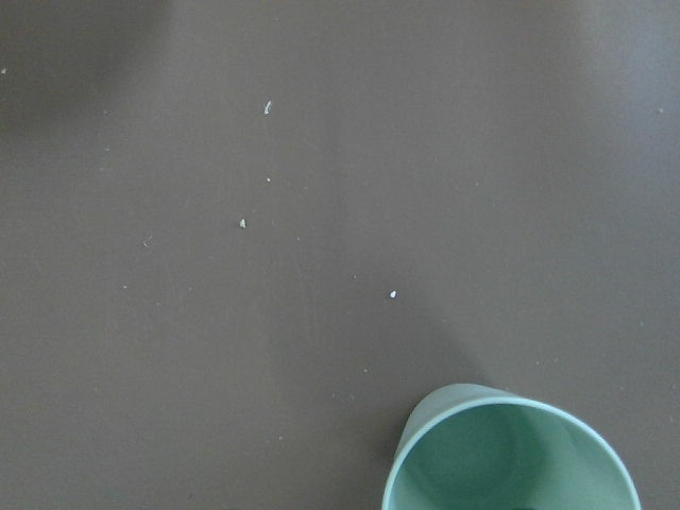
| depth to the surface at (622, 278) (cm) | 23.1 |
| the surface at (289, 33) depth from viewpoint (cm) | 25.3 |
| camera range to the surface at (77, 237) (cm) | 25.3 |
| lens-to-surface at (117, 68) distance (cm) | 25.9 |
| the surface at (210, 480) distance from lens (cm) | 23.8 |
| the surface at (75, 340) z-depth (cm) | 24.9 |
